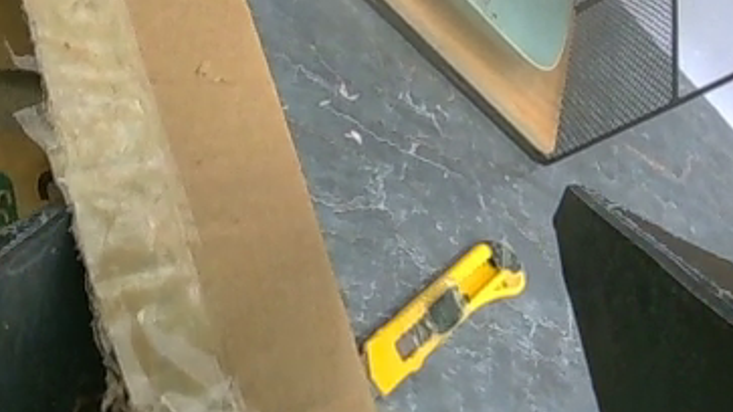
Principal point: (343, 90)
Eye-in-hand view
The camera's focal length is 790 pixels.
<question>Give the coordinates of the yellow cutter relative to where the fingertips meet when the gripper is closed, in meters, camera axes x right, y down, z forward.</question>
<answer>(0.077, 0.074, 0.257)</answer>
